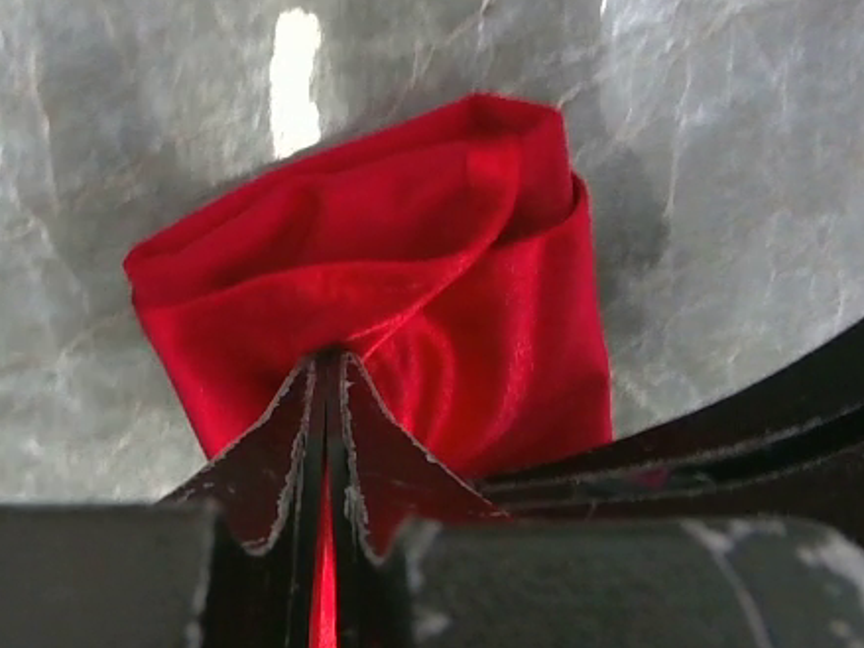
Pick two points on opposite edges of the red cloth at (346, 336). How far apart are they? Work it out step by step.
Actual span ≈ 8.7 cm
Endpoints: (180, 395), (592, 250)
Span in the image = sqrt((592 - 180)^2 + (395 - 250)^2) = 437 px
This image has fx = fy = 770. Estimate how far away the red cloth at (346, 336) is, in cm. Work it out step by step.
Distance = focal length * actual span / span in the image = 770 * 8.7 / 437 = 15.3 cm
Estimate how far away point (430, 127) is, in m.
0.14
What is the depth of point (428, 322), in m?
0.15
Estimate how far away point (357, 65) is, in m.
0.14
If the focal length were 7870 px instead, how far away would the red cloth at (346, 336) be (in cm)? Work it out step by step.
Distance = focal length * actual span / span in the image = 7870 * 8.7 / 437 = 156.7 cm
